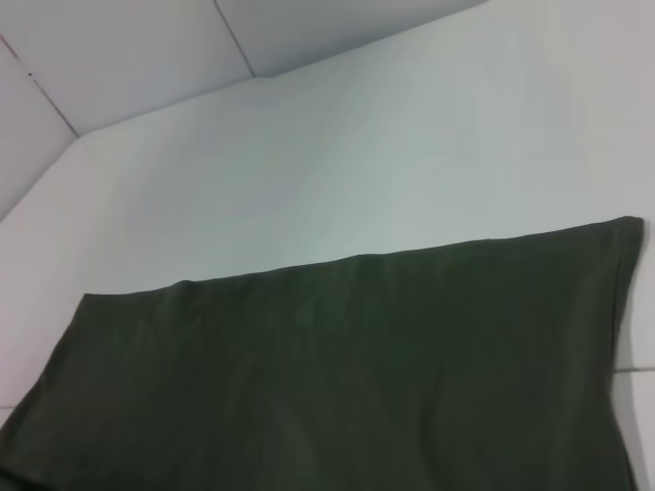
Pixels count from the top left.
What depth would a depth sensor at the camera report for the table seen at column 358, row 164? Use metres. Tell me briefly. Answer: About 0.639 m.
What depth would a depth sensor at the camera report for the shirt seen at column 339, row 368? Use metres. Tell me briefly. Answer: About 0.433 m.
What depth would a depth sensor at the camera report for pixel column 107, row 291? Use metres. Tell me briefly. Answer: About 0.667 m.
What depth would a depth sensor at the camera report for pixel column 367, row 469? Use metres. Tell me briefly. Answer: About 0.363 m.
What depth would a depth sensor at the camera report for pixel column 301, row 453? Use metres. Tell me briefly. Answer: About 0.392 m.
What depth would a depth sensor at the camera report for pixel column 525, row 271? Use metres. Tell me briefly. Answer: About 0.427 m.
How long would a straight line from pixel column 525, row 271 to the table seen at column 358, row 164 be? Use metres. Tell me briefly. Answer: Approximately 0.258 m.
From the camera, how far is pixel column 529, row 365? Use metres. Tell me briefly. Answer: Close to 0.370 m.
